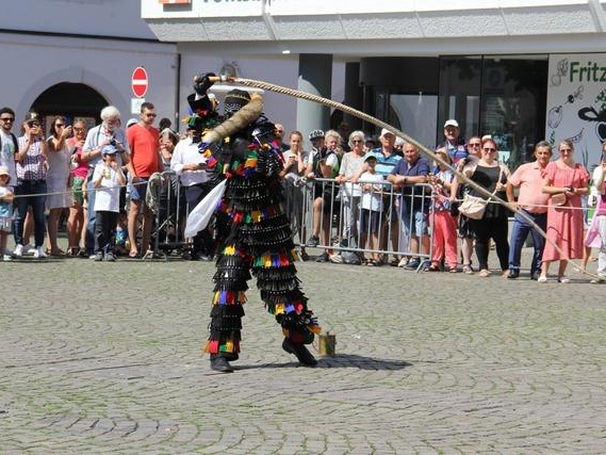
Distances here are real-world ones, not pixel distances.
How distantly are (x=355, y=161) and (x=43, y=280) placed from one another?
520cm

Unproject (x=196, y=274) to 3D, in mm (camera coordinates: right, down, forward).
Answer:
(-1230, 541, 16450)

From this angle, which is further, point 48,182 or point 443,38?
point 443,38

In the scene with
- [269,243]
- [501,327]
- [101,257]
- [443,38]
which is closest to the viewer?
[269,243]

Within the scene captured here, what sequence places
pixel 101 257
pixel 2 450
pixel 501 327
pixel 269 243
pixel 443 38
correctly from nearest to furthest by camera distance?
pixel 2 450
pixel 269 243
pixel 501 327
pixel 101 257
pixel 443 38

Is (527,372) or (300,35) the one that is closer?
(527,372)

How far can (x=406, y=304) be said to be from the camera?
14.0 m

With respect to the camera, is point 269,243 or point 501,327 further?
point 501,327

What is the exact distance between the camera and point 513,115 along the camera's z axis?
23.7 meters

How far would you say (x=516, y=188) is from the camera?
17.3 metres

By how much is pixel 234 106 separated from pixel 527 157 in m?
14.3

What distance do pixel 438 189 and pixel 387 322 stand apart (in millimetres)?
5307

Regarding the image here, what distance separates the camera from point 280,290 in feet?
32.3

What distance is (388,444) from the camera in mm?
7458

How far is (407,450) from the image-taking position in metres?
7.35

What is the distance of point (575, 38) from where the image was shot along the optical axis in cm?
2146

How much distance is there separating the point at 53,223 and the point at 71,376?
8864 mm

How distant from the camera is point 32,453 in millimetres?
6977

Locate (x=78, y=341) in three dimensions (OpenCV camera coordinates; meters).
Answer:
(-1.71, 0.87, 10.85)

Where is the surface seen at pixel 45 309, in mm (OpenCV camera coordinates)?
(-2302, 733, 12721)

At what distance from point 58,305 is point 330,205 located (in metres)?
6.44

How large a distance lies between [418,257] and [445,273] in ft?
1.82

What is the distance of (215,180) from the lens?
32.7 ft
